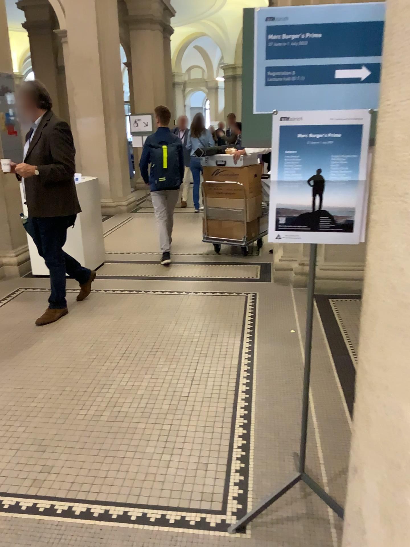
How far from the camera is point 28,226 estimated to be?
145 inches

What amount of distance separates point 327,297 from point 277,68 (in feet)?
9.74

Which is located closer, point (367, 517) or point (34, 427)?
point (367, 517)

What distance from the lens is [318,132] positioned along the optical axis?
1422 mm

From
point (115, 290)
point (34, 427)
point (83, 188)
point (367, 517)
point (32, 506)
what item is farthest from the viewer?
point (83, 188)

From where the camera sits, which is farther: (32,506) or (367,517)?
(32,506)

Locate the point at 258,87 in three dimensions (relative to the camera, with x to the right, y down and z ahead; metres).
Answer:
(0.16, -0.57, 1.41)

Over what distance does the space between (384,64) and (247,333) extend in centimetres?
280

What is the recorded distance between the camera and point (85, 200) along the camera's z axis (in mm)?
4746

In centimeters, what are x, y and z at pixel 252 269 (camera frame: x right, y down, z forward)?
(49, -3, 482)

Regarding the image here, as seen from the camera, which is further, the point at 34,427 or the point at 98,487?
the point at 34,427

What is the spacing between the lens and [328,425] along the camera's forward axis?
231 centimetres

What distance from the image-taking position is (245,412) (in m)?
2.47

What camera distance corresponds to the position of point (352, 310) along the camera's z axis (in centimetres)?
387

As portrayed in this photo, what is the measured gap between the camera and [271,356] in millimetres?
3059

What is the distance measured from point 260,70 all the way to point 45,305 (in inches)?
130

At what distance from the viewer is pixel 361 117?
4.59ft

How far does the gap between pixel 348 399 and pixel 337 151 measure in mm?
1621

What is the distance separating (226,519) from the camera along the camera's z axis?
1.79m

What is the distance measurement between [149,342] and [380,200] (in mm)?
2711

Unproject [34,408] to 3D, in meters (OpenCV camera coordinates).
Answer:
(-0.96, 0.76, 2.55)

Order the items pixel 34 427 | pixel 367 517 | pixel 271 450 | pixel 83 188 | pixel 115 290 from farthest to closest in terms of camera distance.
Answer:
pixel 83 188 → pixel 115 290 → pixel 34 427 → pixel 271 450 → pixel 367 517

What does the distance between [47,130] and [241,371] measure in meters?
2.26
